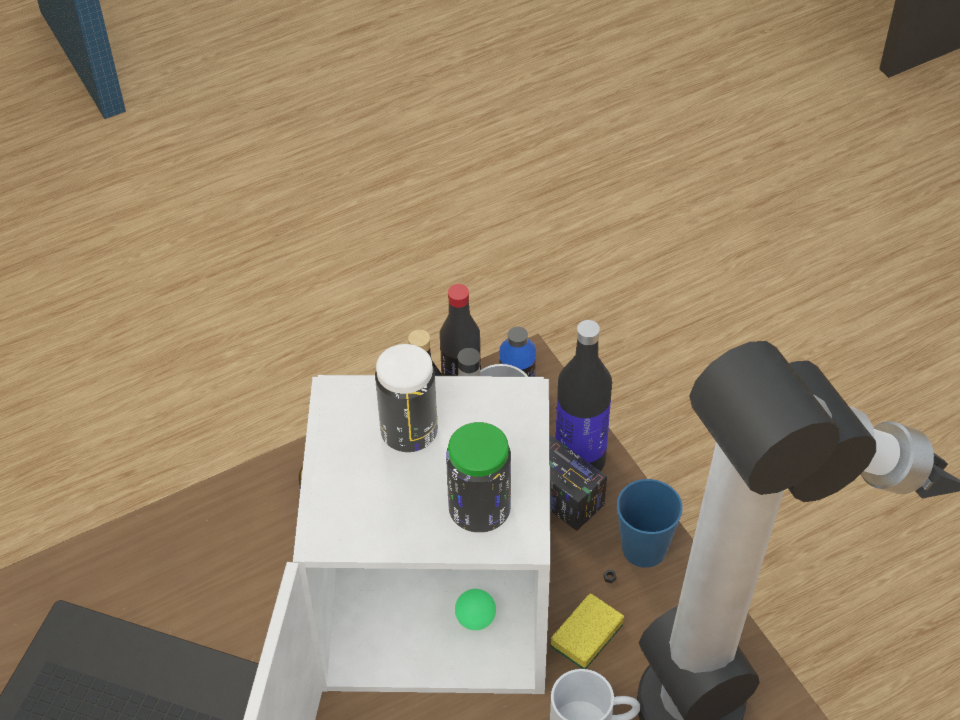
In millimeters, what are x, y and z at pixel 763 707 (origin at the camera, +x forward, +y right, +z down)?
(2183, 377, 463)

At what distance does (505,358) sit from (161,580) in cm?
59.4

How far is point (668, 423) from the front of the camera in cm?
335.3

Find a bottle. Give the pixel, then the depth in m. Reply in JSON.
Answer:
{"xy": [585, 399], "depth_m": 2.268}

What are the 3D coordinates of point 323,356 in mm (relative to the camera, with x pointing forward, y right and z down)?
(3474, -332, -7)

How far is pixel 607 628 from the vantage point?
2.230m

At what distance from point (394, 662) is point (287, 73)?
7.096ft

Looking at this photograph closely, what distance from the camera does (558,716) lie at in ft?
6.842

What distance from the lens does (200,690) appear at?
86.39 inches

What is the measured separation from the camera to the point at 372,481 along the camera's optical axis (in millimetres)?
2019

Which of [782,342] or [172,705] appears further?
[782,342]

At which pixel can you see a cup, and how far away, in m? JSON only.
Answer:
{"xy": [647, 515], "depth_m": 2.332}

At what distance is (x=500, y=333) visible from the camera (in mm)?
3508

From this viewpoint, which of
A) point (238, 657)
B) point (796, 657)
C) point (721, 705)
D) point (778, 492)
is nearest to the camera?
point (778, 492)

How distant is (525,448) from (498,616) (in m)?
0.323

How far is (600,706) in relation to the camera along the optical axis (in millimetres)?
2172

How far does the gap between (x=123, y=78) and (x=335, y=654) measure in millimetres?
2217

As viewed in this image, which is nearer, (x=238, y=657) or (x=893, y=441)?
(x=893, y=441)

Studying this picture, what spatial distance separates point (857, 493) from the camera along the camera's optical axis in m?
3.241
